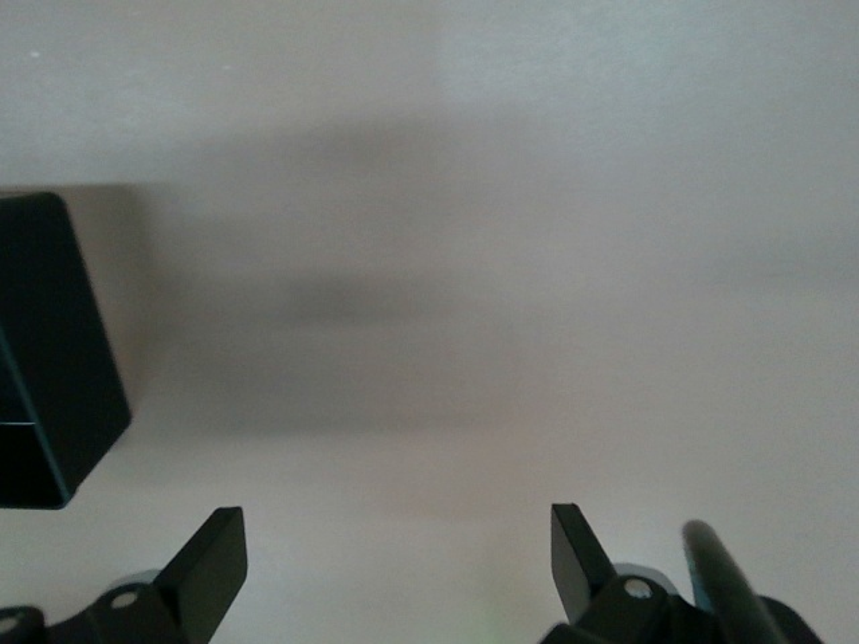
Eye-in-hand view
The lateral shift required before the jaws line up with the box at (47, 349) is 27 centimeters to the left.
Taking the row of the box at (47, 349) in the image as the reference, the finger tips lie below it.
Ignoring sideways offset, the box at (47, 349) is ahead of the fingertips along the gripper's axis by 22 centimeters.
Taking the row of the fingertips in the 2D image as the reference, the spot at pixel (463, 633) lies below it.
